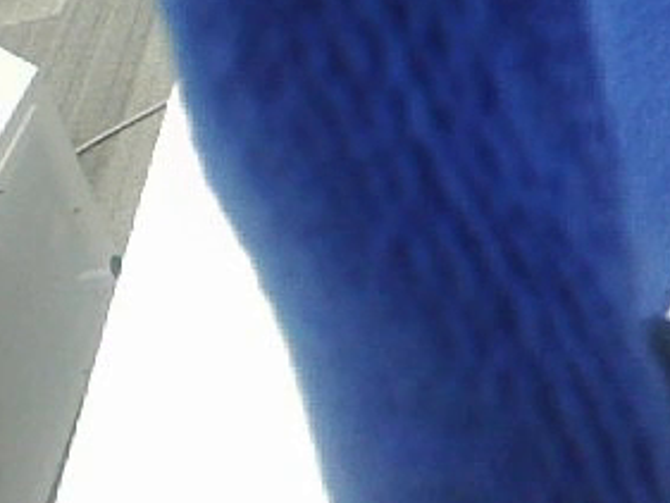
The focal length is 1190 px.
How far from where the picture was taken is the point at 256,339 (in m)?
0.501

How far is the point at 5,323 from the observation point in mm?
949

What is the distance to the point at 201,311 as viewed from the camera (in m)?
0.524

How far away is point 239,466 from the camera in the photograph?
1.490 feet

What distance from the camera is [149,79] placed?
1815 millimetres

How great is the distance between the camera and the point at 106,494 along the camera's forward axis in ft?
1.503

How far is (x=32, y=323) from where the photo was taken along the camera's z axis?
99.9 cm

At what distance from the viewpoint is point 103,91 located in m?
1.827
